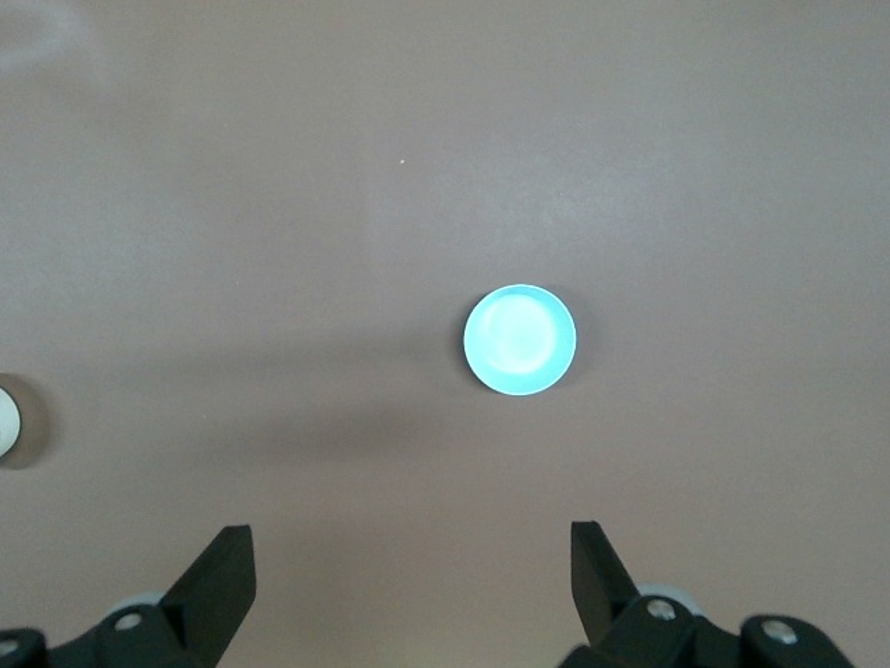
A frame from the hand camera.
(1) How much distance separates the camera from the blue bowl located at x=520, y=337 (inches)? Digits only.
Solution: 23.9
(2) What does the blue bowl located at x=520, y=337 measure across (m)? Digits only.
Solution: 0.121
